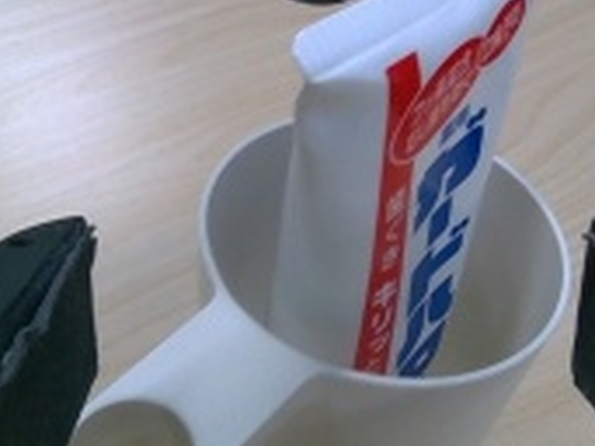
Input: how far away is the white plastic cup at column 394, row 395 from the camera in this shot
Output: Its depth is about 13 cm.
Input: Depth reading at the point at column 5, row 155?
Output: 30 cm from the camera.
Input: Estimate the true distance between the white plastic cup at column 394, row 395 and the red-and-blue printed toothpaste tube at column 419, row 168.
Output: Somewhere around 4 cm.
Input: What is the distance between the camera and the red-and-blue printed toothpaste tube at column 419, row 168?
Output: That's 12 cm.
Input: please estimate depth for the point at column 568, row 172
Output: It's about 33 cm away.
